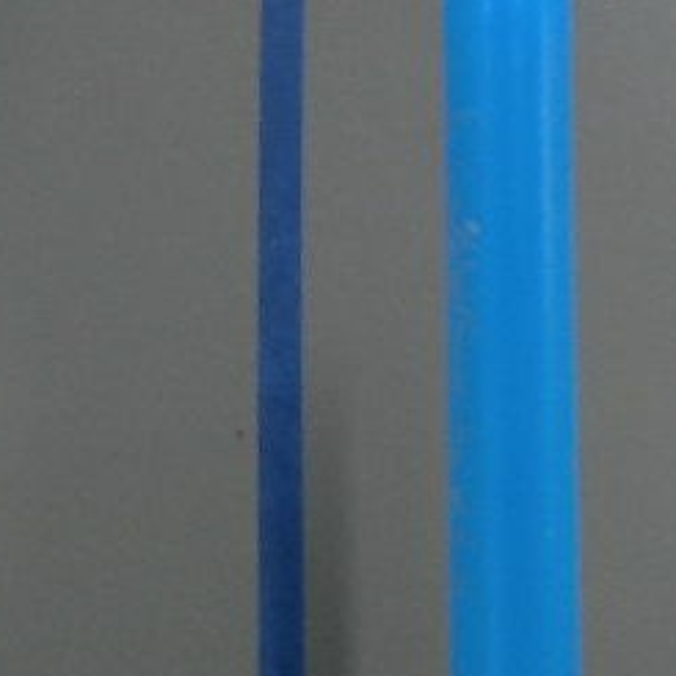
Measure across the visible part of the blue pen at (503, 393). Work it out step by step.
True size: about 1.4 cm
Opposite edges: (451, 394), (575, 392)
Size in pixels = sqrt((575 - 451)^2 + (394 - 392)^2) = 124 px
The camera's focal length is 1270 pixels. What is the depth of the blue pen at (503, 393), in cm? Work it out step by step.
Distance = focal length * true size / size in pixels = 1270 * 1.4 / 124 = 14.3 cm
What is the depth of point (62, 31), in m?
0.30
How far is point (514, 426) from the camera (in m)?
0.14
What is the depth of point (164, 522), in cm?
28.2
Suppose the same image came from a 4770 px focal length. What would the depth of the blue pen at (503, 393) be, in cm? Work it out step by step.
Distance = focal length * true size / size in pixels = 4770 * 1.4 / 124 = 53.9 cm
